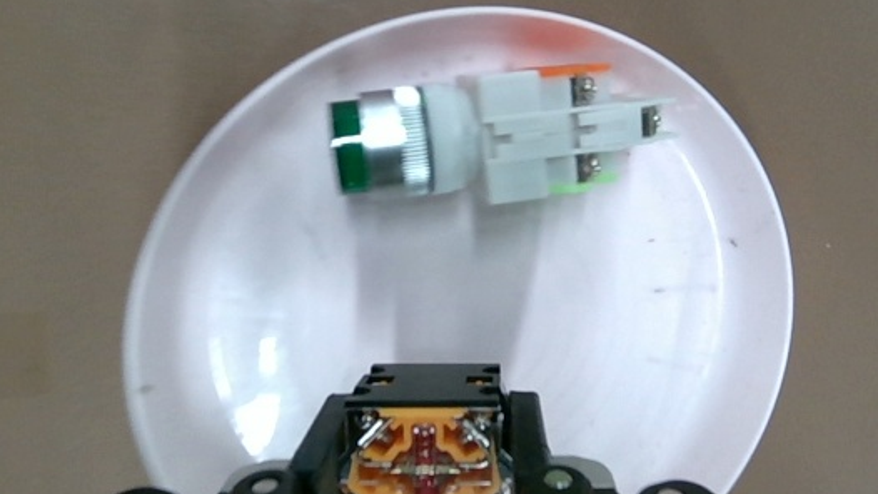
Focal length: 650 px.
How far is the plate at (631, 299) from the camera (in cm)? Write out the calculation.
Actual span ≈ 18.2 cm
Edges: (138, 260), (786, 248)
Apparent span = √((786 - 138)² + (260 - 248)²) = 648 px
Depth = focal length · actual span / apparent span = 650 · 18.2 / 648 = 18.3 cm
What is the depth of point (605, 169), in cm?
19.2
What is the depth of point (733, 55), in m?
0.195
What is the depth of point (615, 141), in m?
0.154
